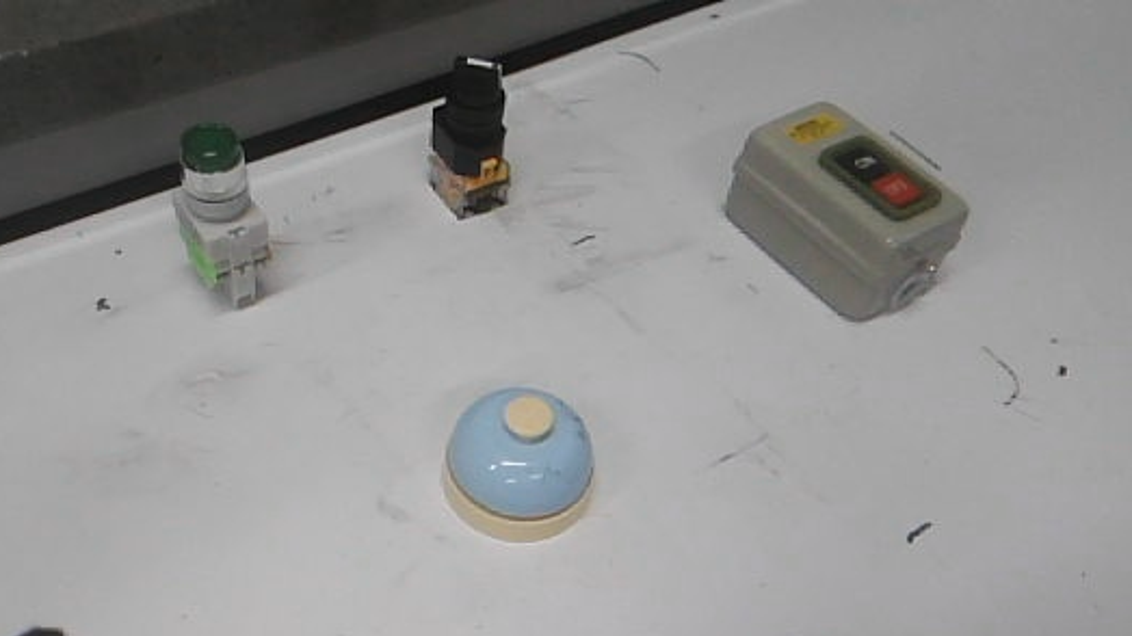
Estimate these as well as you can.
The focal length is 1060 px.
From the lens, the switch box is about 482mm away.
